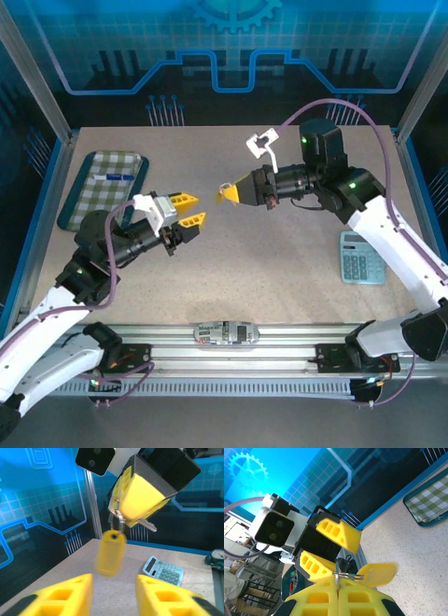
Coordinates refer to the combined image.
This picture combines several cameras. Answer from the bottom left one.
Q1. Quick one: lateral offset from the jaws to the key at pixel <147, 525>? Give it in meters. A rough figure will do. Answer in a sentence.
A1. That's 0.03 m to the right.

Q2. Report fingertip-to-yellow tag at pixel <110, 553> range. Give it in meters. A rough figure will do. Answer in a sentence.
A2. The gap is 0.05 m.

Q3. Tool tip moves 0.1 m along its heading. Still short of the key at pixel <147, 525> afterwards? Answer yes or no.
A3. No.

